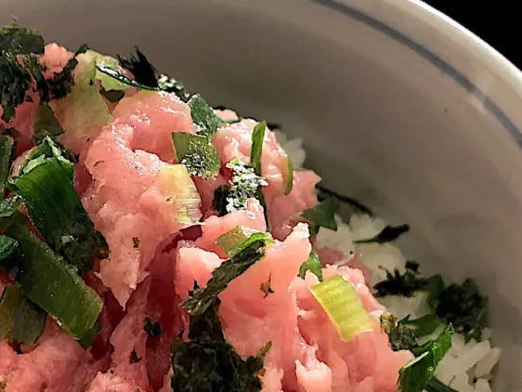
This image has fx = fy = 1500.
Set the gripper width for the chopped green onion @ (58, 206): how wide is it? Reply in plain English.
Close to 0.008m.

